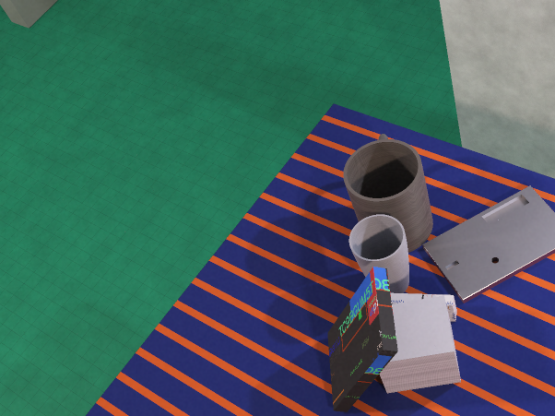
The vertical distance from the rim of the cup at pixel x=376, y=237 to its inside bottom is 3.6 in.
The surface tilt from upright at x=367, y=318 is 33 deg.
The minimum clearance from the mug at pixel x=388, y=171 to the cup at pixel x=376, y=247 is 0.2 in.
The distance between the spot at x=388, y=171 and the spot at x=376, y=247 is 3.9 in.
